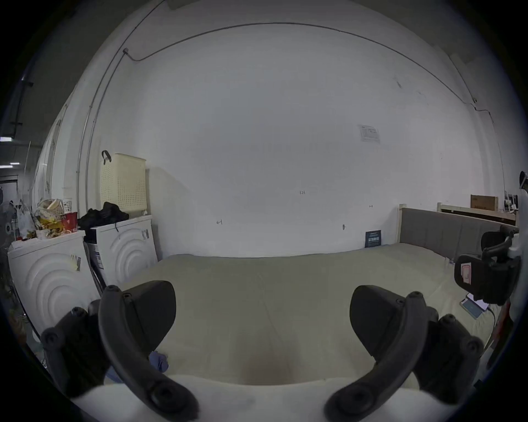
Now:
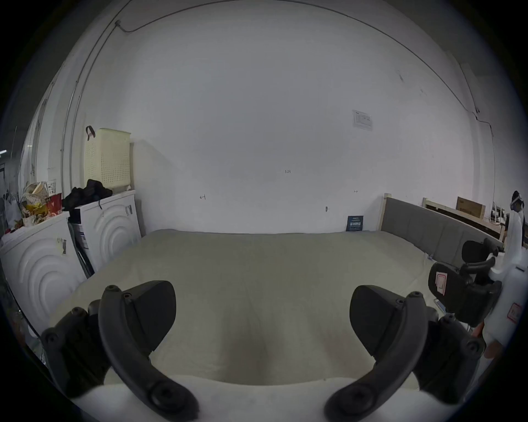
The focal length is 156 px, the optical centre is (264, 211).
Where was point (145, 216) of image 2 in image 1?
[162, 241]
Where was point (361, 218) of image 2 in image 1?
[379, 232]
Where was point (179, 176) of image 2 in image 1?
[195, 202]
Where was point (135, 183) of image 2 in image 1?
[152, 209]
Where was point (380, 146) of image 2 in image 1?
[389, 157]
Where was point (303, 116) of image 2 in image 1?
[311, 136]
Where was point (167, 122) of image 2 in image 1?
[181, 150]
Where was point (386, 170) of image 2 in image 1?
[398, 180]
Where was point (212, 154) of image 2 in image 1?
[227, 180]
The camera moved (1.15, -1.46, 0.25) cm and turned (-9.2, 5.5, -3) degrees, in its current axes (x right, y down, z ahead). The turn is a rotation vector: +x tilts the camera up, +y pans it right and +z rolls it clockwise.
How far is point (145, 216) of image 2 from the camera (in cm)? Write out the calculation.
Match in image 1: (162, 241)
Lens distortion: too large to triangulate
Depth ≈ 115.5 cm
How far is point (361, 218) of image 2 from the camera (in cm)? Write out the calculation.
Match in image 1: (379, 232)
Lens distortion: too large to triangulate
Depth ≈ 123.5 cm
